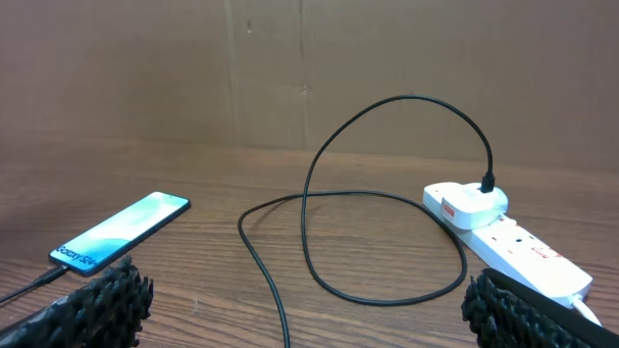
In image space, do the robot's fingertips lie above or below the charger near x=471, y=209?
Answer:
below
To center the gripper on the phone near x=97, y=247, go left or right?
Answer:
left
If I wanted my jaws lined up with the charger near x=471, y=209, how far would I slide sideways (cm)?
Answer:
right: 17.2 centimetres
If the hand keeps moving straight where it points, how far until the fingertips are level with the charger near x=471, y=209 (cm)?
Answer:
24.1 centimetres
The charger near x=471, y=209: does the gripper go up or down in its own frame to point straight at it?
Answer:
down
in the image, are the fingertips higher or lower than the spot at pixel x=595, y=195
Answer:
lower
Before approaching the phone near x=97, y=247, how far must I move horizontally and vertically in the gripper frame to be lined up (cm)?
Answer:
left: 25.8 centimetres, down: 18.0 centimetres
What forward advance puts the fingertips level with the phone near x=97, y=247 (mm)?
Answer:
236 millimetres
